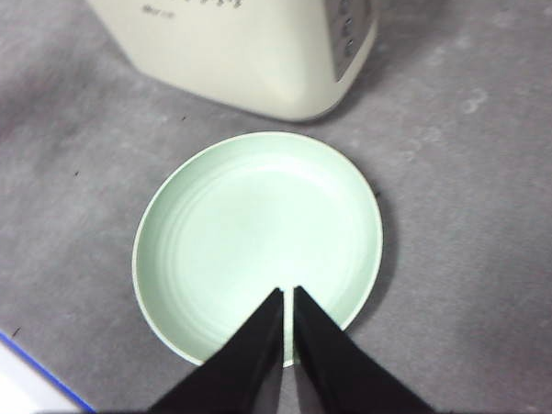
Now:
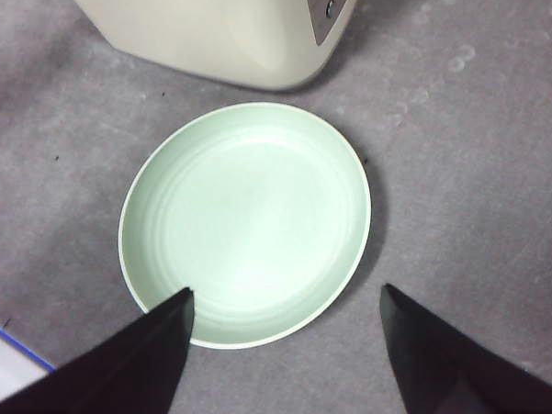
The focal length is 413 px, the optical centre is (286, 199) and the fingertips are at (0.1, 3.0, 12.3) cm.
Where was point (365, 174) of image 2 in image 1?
[377, 207]
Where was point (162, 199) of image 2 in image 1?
[177, 220]
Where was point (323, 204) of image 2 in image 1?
[335, 234]
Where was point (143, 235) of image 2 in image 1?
[157, 254]
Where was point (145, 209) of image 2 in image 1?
[160, 229]
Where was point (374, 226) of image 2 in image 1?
[384, 259]
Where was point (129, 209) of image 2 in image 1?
[145, 228]
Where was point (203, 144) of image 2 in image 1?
[220, 169]
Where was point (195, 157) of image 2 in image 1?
[211, 181]
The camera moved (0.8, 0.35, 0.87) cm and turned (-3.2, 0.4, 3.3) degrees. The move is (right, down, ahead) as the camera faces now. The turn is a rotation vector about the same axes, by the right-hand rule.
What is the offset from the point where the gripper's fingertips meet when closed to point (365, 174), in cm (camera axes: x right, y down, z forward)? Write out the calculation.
Same point in image 1: (377, 207)
Lens distortion: small
Corrected for the turn = (377, 207) rotated by (3.2, -0.4, -3.3) degrees = (374, 179)
Disparity in x = 374 - 365 = 9 px, too small to triangulate
Depth by eye ≈ 30.6 cm
Right of the camera = (x - centre x) × depth / focal length = (365 - 286) × 30.6 / 413 = 5.9 cm
Down from the camera = (y - centre y) × depth / focal length = (174 - 199) × 30.6 / 413 = -1.9 cm
Offset = (right, down, depth) - fingertips = (5.9, -1.9, 30.6) - (0.1, 3.0, 12.3) = (5.8, -4.9, 18.3) cm
Is that point where the fingertips would close? no
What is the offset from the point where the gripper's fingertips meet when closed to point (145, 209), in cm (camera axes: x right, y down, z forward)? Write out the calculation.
Same point in image 1: (160, 229)
Lens distortion: small
Corrected for the turn = (160, 229) rotated by (3.2, -0.4, -3.3) degrees = (158, 213)
Disparity in x = 158 - 145 = 13 px
Pixels from centre = 158 - 286 = -128 px
Depth = (focal length × move right - pixels from centre × move ahead) / disparity = (413 × 0.8 - (-128) × 0.87) / 13 = (330.4 - (-111.36)) / 13 = 441.76 / 13 = 34.0 cm
Right of the camera = (x - centre x) × depth / focal length = (145 - 286) × 34.0 / 413 = -11.6 cm
Down from the camera = (y - centre y) × depth / focal length = (209 - 199) × 34.0 / 413 = 0.8 cm
Offset = (right, down, depth) - fingertips = (-11.6, 0.8, 34.0) - (0.1, 3.0, 12.3) = (-11.7, -2.2, 21.7) cm
Is that point where the fingertips would close? no
